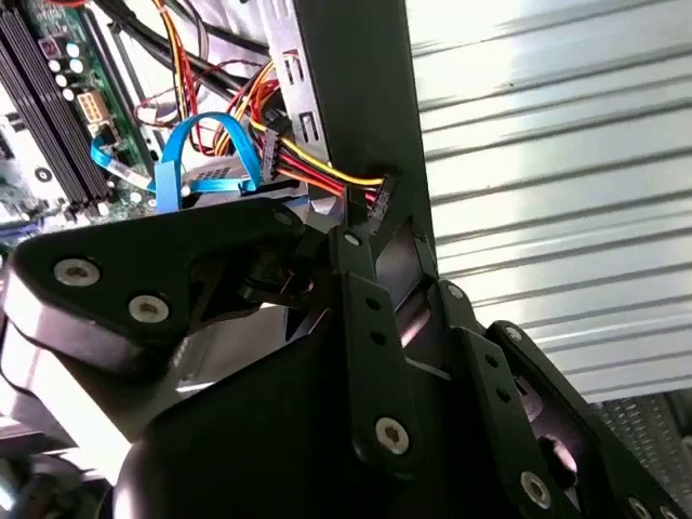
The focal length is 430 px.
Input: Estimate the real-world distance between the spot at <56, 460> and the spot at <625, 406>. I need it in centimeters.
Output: 70.2 cm
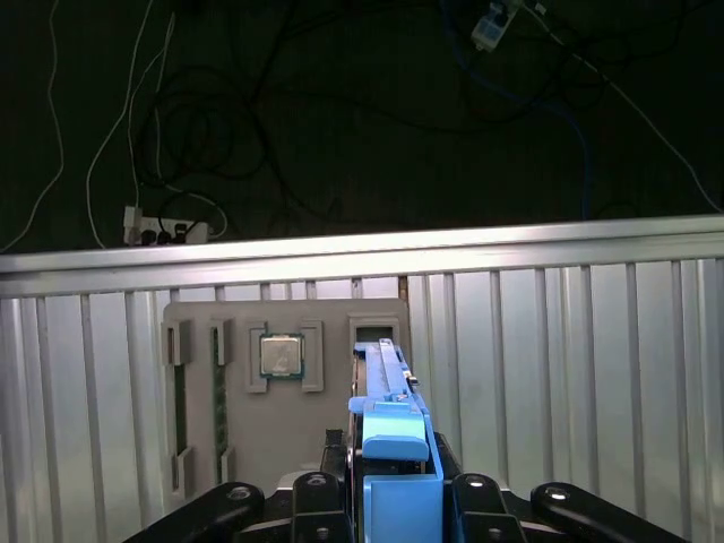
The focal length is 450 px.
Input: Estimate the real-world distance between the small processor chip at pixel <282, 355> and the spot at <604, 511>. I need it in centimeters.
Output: 29.7 cm
